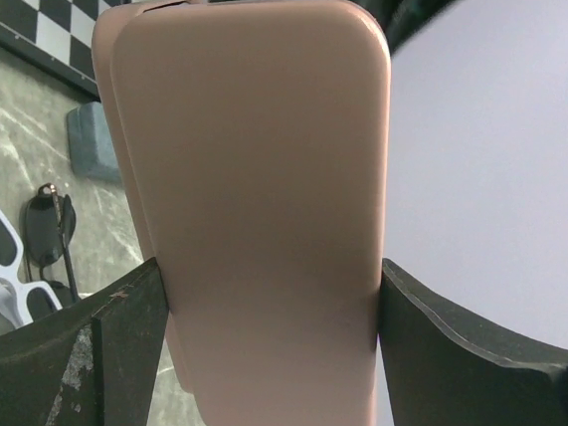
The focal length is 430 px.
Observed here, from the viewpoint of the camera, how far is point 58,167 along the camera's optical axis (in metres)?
0.40

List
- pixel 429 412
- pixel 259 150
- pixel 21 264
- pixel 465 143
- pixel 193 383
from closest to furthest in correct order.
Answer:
pixel 429 412 → pixel 259 150 → pixel 193 383 → pixel 21 264 → pixel 465 143

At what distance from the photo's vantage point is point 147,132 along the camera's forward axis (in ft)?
0.37

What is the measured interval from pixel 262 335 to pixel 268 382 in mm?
22

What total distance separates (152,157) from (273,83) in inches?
1.53

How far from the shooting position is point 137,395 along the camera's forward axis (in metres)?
0.11

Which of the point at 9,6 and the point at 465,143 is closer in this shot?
the point at 9,6

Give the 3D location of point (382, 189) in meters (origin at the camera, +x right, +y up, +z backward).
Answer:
(0.026, 0.006, -0.114)

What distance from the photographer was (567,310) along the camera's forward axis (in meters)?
0.55

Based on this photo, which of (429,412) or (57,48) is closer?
(429,412)

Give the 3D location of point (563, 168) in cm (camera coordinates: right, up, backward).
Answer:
(38.8, 6.1, -59.3)

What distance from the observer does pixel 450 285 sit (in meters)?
0.61

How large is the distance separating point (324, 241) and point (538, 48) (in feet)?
2.29

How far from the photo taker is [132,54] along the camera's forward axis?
0.11 m

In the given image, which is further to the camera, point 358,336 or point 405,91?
point 405,91

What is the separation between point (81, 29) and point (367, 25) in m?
0.43

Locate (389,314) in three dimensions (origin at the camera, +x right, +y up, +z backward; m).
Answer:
(0.030, -0.029, -0.122)

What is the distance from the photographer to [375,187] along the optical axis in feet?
0.37

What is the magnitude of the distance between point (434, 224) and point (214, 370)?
1.821ft

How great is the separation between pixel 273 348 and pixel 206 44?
0.09m

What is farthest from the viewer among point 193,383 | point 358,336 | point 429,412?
point 193,383

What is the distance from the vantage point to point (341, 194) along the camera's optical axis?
11.4cm

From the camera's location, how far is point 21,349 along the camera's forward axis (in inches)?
2.92
